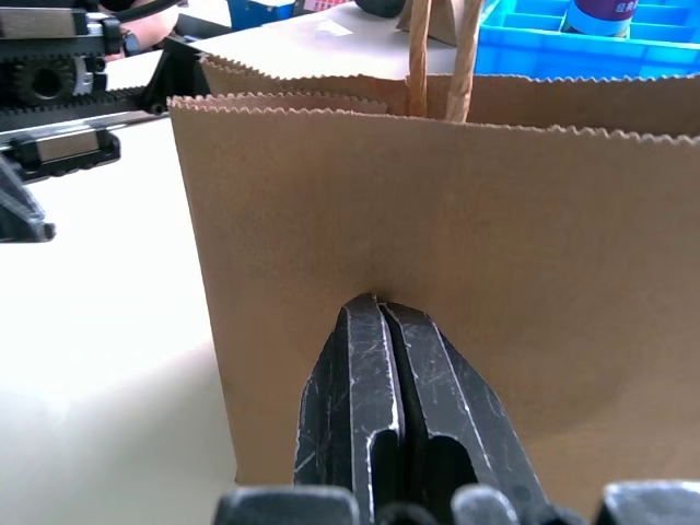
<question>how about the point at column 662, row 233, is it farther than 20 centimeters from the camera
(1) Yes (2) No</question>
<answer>2</answer>
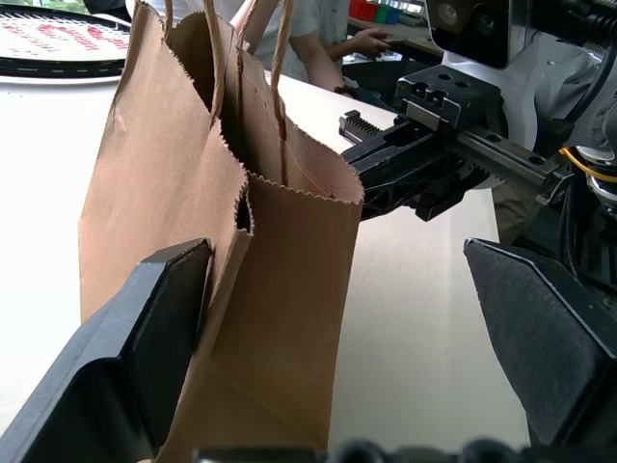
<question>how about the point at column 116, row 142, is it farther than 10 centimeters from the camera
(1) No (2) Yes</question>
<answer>2</answer>
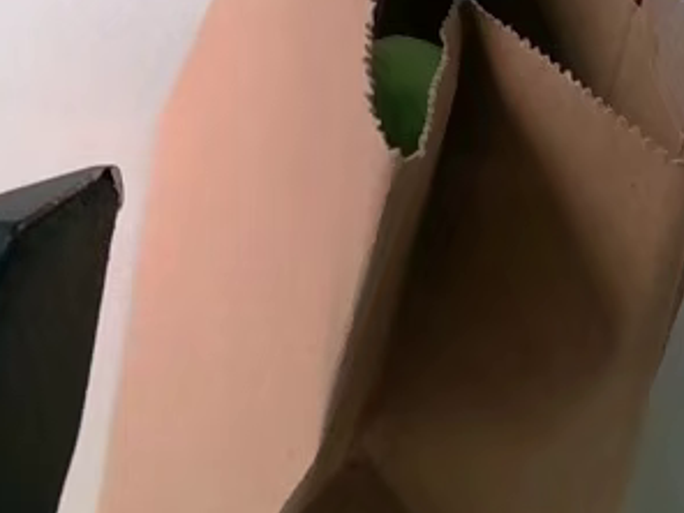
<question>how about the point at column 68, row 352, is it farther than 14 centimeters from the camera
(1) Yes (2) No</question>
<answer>2</answer>
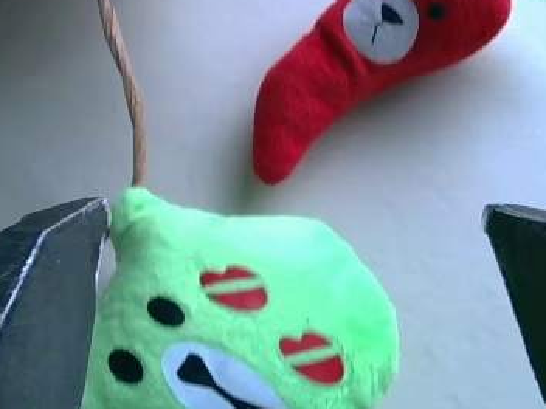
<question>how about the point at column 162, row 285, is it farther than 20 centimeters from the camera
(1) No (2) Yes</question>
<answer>1</answer>
